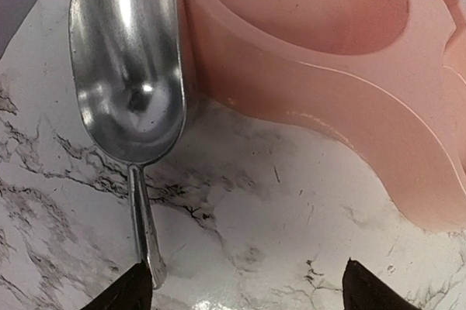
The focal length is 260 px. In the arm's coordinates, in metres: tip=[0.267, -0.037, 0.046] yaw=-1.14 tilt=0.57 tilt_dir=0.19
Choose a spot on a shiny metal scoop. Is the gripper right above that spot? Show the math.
Shiny metal scoop: pixel (133, 60)
Where the gripper would land: (235, 250)
Gap right in the picture: about -0.047 m
Gap up in the picture: about 0.091 m
Picture right, in the arm's axes = (cos(yaw), sin(yaw)) = (cos(-1.14), sin(-1.14)) = (0.418, -0.909)
Picture up, in the arm's axes = (-sin(yaw), cos(yaw)) = (0.909, 0.418)
Move = gap right * picture right + gap up * picture up = -0.047 * (0.418, -0.909) + 0.091 * (0.909, 0.418) = (0.063, 0.081) m
Target = tip + move = (0.267, -0.037) + (0.063, 0.081) = (0.330, 0.044) m
Distance to move = sqrt(0.063^2 + 0.081^2) = 0.103 m
Lined up (within 0.02 m)? 0.103 >= 0.02, so no
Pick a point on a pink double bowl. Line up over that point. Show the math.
Pink double bowl: pixel (367, 81)
Where the gripper would land: (235, 250)
Gap right in the picture: about 0.052 m
Gap up in the picture: about 0.078 m
Picture right, in the arm's axes = (cos(yaw), sin(yaw)) = (cos(-1.14), sin(-1.14)) = (0.418, -0.909)
Picture up, in the arm's axes = (-sin(yaw), cos(yaw)) = (0.909, 0.418)
Move = gap right * picture right + gap up * picture up = 0.052 * (0.418, -0.909) + 0.078 * (0.909, 0.418) = (0.093, -0.015) m
Target = tip + move = (0.267, -0.037) + (0.093, -0.015) = (0.360, -0.052) m
Distance to move = sqrt(0.093^2 + (-0.015)^2) = 0.094 m
Lined up before moving (within 0.02 m)? 0.094 >= 0.02, so no
